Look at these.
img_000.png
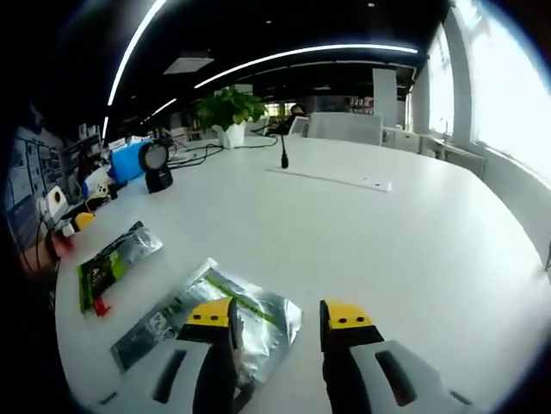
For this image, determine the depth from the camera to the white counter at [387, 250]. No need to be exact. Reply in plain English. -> As far as I can tell, the white counter at [387, 250] is 7 inches from the camera.
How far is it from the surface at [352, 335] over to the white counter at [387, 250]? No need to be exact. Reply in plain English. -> From the surface at [352, 335] to the white counter at [387, 250] it is 6 inches.
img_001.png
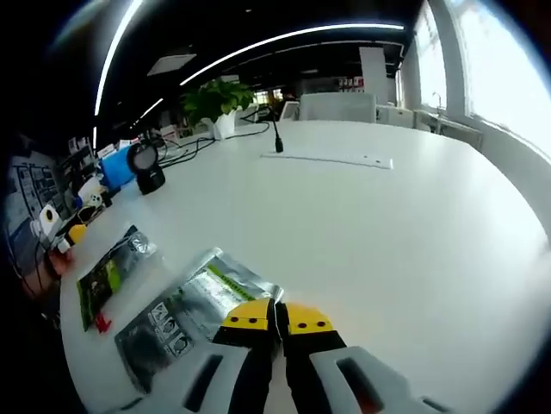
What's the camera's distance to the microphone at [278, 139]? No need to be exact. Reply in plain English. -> In this image, the depth of the microphone at [278, 139] is roughly 16 inches.
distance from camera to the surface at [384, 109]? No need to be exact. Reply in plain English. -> Measured from the camera, the surface at [384, 109] is 82 inches away.
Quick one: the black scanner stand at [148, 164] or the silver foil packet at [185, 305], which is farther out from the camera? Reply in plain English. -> Of the silver foil packet at [185, 305] and the black scanner stand at [148, 164], the one farther from the camera is the black scanner stand.
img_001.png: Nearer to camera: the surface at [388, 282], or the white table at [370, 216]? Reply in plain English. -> Between the surface at [388, 282] and the white table at [370, 216], the lens is nearest to the surface at [388, 282].
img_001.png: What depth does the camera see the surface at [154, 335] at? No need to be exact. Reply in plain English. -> Relative to the camera, the surface at [154, 335] sits at a depth of 4 inches.
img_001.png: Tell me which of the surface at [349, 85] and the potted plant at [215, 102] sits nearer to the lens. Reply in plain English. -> Of the surface at [349, 85] and the potted plant at [215, 102], the lower depth value goes to the potted plant at [215, 102].
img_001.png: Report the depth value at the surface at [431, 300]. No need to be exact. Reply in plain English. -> The z-distance from the camera to the surface at [431, 300] is 4 inches.
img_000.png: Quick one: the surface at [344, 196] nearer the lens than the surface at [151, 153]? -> Yep
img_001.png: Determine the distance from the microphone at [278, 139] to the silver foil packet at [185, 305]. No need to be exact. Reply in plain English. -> Between the microphone at [278, 139] and the silver foil packet at [185, 305], the distance is 15 inches.
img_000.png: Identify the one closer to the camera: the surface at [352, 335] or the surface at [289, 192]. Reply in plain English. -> Comparing the surface at [352, 335] and the surface at [289, 192], the smaller distance from the camera belongs to the surface at [352, 335].
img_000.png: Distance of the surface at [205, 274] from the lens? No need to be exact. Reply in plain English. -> The distance from the camera to the surface at [205, 274] is 7 inches.
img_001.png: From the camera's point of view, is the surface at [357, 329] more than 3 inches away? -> Yep
